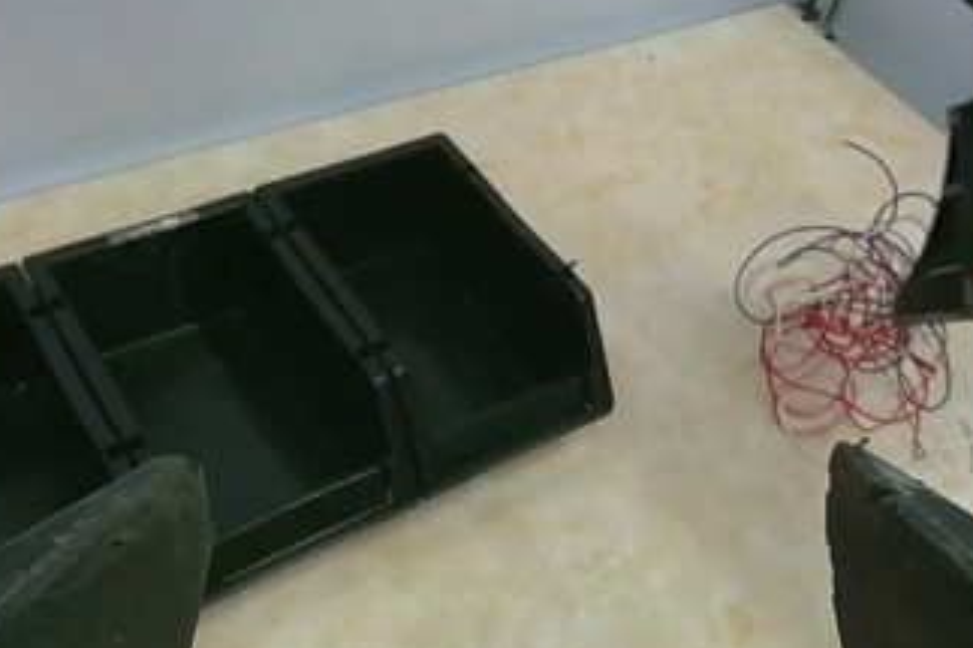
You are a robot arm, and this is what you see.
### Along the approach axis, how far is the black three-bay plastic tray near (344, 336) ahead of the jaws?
27.4 centimeters

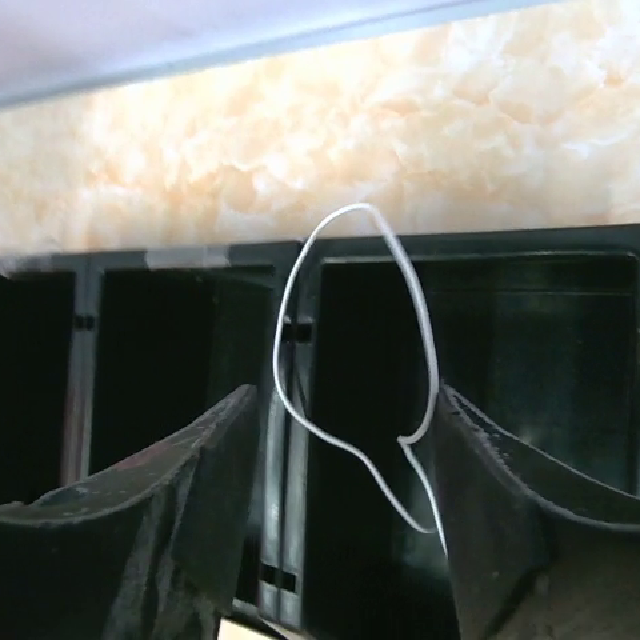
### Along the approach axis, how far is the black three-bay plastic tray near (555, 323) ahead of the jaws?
6.2 centimeters

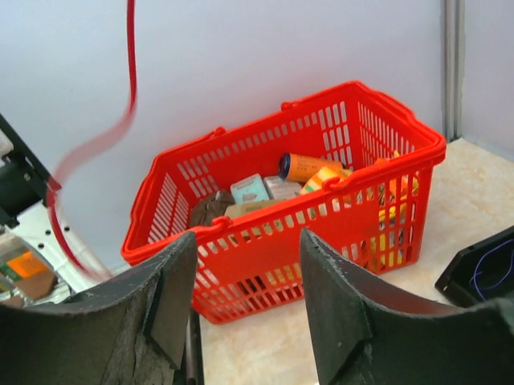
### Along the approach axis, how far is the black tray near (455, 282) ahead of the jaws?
10.7 centimeters

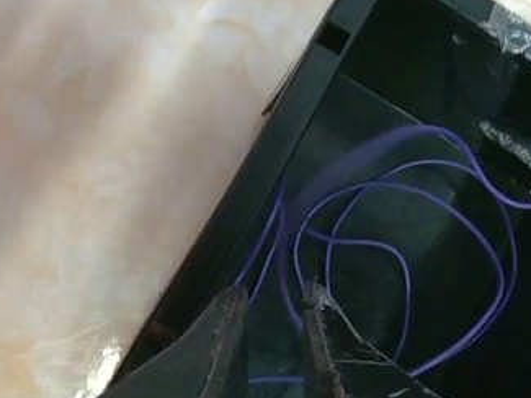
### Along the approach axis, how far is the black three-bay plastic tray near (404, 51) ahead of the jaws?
9.1 centimeters

